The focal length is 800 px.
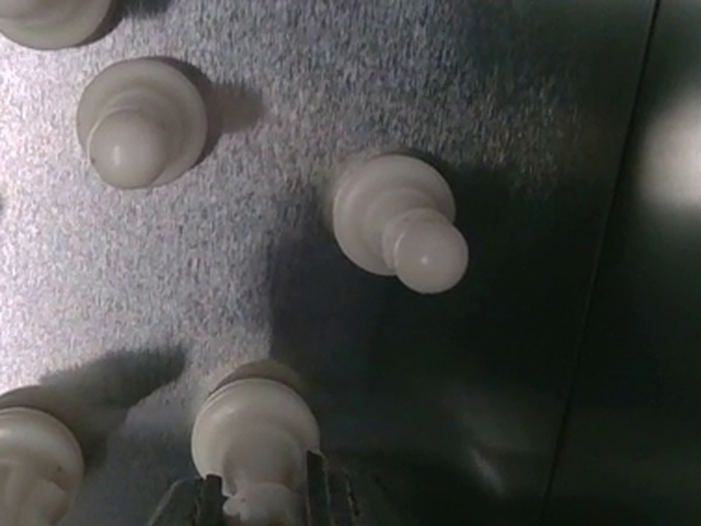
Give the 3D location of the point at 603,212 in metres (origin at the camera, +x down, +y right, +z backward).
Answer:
(-0.007, 0.034, -0.114)

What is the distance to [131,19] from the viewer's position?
3.75 inches

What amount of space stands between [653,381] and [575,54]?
0.140ft

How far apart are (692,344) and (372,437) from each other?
1.79 inches

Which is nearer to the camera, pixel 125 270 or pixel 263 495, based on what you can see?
pixel 263 495

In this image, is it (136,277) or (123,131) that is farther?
(136,277)

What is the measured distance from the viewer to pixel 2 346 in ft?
0.345

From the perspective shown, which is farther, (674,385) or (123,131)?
(674,385)

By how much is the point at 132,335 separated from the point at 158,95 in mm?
35

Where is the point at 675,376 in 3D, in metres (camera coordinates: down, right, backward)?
(0.013, 0.038, -0.099)

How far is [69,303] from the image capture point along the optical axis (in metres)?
0.105

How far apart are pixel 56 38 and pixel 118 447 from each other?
0.058m

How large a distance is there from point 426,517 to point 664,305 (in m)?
0.049

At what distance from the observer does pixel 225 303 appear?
0.109 meters

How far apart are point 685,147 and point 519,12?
2.6 centimetres

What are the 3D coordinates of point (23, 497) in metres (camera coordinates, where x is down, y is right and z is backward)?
(0.029, -0.041, -0.097)

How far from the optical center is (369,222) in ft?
0.329

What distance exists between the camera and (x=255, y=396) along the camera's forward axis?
11.1 centimetres

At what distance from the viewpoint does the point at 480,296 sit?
11.5cm

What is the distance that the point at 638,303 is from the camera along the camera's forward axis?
10.8cm

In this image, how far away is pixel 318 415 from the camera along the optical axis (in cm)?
11.7
